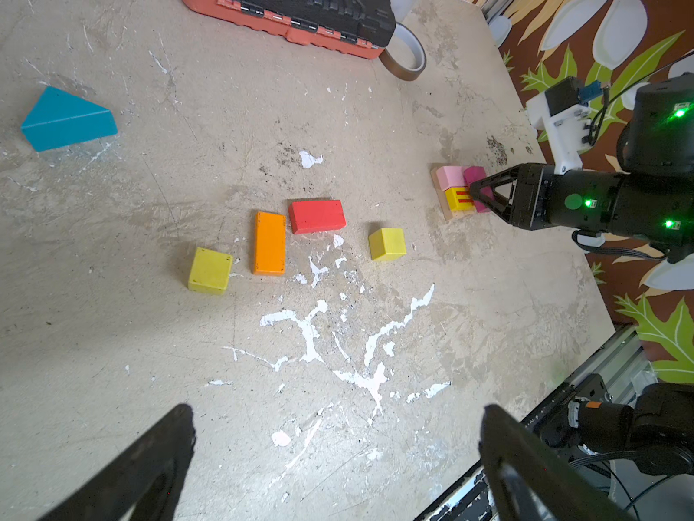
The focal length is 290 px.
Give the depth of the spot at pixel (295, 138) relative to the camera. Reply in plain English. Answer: About 34.4 cm.
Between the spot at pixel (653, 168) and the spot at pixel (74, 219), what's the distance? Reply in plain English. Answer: About 46.7 cm apart.
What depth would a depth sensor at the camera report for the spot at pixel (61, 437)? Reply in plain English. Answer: The camera is 19.5 cm from the spot at pixel (61, 437).
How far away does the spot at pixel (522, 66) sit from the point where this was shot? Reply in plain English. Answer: 69.8 cm, roughly.
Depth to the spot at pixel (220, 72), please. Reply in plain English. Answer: Estimated at 31.9 cm.
